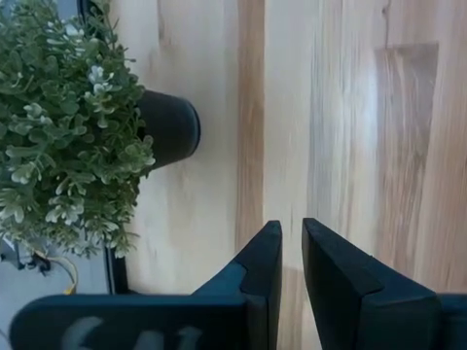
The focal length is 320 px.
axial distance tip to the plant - 5.2 cm
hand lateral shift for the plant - left by 11.4 cm
